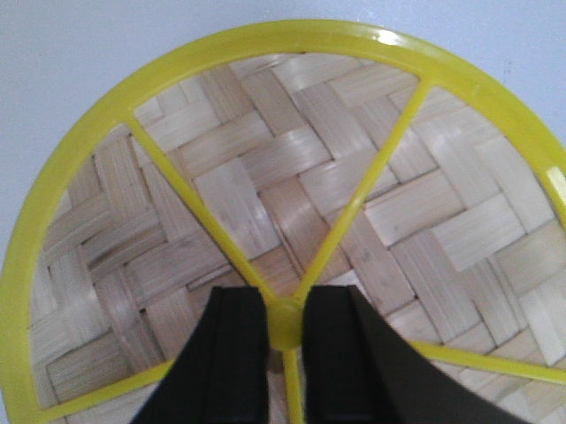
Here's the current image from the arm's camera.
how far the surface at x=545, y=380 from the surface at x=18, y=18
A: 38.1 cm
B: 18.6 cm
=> A
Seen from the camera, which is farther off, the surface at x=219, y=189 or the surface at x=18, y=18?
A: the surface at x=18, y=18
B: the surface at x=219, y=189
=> A
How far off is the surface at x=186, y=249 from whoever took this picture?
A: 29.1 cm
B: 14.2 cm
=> B
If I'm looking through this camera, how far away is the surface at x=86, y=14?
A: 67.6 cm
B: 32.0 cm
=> B
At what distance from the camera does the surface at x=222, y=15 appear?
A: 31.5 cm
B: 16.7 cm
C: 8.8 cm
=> A
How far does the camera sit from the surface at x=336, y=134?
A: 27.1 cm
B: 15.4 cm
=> B
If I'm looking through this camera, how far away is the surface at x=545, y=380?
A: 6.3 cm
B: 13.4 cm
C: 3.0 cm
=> B
